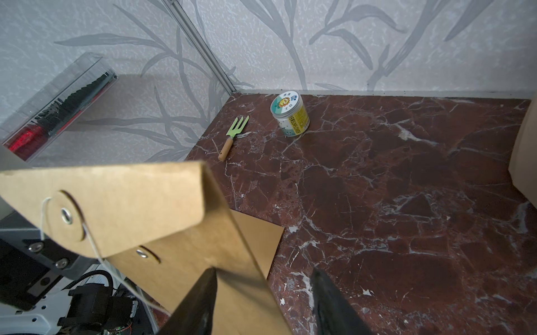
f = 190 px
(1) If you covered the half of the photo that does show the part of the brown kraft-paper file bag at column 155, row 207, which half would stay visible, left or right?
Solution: Right.
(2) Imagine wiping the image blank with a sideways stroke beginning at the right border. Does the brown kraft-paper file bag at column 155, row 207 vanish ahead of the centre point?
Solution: No.
